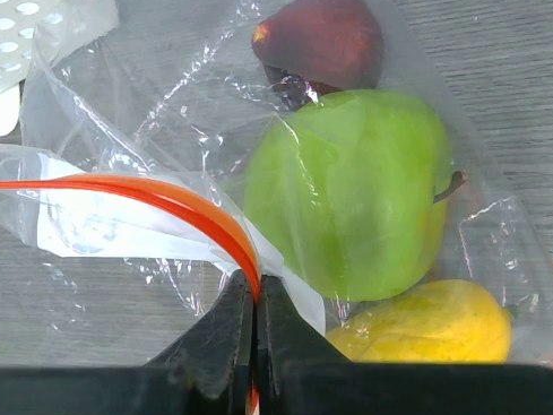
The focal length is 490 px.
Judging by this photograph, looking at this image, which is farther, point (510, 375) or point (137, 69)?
point (137, 69)

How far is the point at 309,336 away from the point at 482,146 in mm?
152

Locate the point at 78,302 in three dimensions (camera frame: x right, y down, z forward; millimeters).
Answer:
(-115, 55, 277)

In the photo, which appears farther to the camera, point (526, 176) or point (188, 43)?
point (188, 43)

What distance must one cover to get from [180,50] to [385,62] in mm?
103

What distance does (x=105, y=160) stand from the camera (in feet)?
0.868

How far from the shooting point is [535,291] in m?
0.208

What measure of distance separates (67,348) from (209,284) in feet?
0.338

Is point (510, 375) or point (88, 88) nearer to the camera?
point (510, 375)

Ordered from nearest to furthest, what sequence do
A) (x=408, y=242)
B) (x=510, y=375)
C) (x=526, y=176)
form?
(x=510, y=375) → (x=408, y=242) → (x=526, y=176)

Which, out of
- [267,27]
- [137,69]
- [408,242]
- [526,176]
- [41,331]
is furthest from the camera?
[41,331]

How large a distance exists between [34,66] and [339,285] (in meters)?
0.204

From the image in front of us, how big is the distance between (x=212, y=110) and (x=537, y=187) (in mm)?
153

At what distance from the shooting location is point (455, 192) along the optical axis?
216mm

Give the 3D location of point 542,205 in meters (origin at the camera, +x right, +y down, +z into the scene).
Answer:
(0.111, -0.001, 0.206)

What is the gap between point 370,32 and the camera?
223mm

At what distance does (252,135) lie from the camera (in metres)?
0.240

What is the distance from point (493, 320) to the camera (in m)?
0.183

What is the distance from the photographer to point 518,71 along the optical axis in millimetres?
207

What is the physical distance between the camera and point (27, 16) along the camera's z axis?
0.706 feet

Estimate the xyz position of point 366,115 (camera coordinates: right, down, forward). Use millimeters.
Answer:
(31, -32, 173)

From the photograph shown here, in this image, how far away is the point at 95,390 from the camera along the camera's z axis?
0.108 feet

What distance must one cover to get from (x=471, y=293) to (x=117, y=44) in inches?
8.40
